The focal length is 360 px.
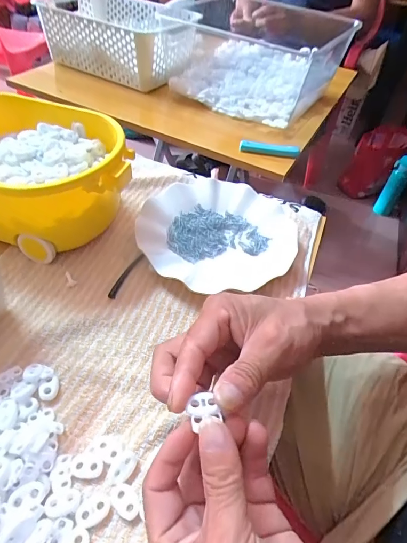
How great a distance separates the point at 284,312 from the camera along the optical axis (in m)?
0.259

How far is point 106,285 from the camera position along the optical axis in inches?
14.81

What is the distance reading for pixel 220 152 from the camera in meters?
0.586

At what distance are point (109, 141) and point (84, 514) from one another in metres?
0.360

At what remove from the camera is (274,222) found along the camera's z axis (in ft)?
1.446

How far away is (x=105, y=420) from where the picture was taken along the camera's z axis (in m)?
0.286

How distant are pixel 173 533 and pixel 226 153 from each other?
1.687 feet

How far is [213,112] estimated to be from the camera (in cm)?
67.4

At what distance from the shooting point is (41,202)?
12.54 inches

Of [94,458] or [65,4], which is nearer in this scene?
[94,458]

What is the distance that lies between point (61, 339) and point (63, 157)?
0.191 metres

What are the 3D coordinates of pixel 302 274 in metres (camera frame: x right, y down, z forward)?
(0.113, 0.003, 0.413)

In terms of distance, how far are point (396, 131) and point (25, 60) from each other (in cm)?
140.6

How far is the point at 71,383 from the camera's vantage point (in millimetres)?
304

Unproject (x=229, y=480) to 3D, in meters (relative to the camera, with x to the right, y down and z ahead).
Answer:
(0.014, 0.109, 0.192)

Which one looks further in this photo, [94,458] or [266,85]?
[266,85]

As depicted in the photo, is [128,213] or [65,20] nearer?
[128,213]

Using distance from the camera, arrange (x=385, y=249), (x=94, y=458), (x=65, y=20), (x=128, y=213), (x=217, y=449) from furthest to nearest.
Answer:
(x=385, y=249)
(x=65, y=20)
(x=128, y=213)
(x=94, y=458)
(x=217, y=449)

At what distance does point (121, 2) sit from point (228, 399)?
92.2 centimetres

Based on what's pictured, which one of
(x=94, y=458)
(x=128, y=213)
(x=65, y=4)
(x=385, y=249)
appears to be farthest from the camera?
(x=385, y=249)

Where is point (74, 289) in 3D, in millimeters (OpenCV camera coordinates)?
(-131, 18, 366)

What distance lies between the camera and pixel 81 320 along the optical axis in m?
0.339

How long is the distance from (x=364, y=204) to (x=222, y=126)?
0.988m
